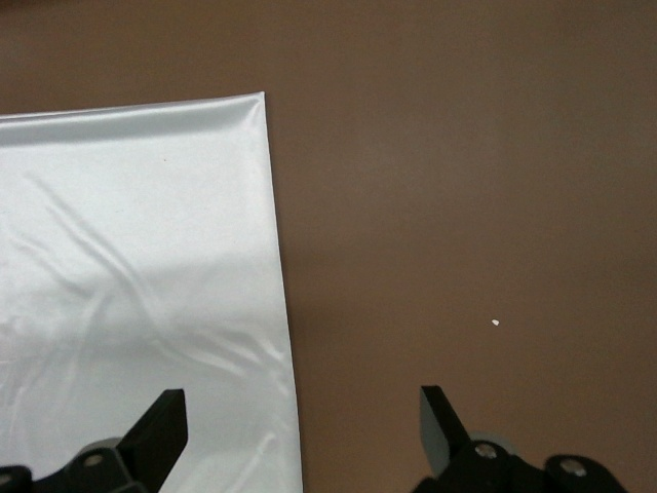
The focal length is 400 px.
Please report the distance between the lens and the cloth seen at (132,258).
Roughly 0.567 meters.
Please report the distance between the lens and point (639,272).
Roughly 0.571 meters.
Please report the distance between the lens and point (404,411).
Roughly 0.592 meters.
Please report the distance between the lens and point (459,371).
Roughly 0.585 meters.
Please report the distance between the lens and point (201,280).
Roughly 0.570 meters.
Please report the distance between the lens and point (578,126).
Roughly 0.552 meters.
